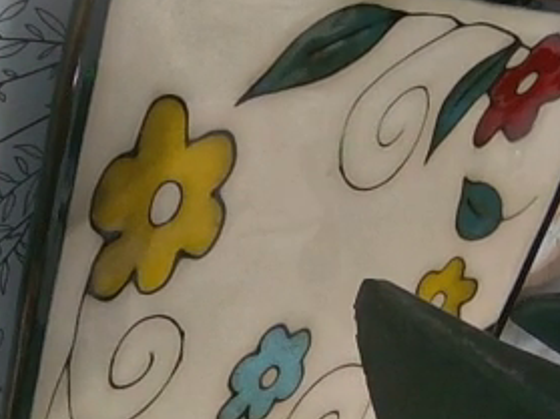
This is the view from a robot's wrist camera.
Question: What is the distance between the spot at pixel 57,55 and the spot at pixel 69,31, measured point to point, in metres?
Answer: My estimate is 0.020 metres.

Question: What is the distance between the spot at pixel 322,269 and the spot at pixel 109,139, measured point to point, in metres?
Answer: My estimate is 0.101 metres.

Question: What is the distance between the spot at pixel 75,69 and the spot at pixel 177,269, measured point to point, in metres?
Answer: My estimate is 0.069 metres.

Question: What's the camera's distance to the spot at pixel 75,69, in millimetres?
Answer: Maybe 135 millimetres.

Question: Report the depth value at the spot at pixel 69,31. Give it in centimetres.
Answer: That's 13.4 centimetres.

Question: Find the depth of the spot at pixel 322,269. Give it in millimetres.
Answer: Around 235 millimetres.

